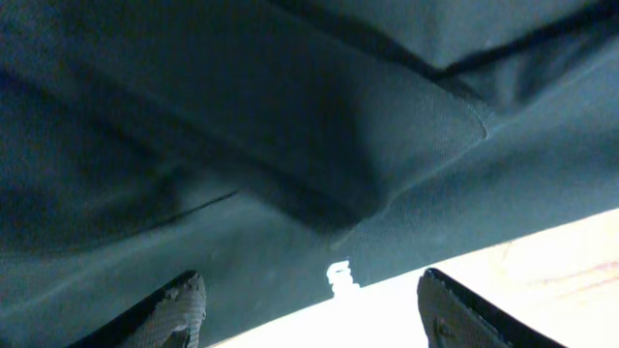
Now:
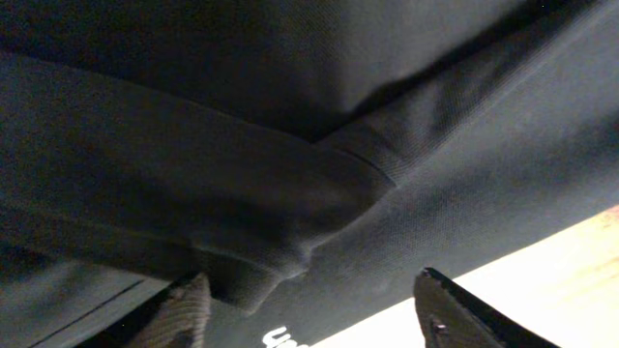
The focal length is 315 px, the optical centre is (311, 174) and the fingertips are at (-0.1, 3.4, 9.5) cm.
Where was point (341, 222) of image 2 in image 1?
[424, 169]
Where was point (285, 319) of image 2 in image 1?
[351, 255]
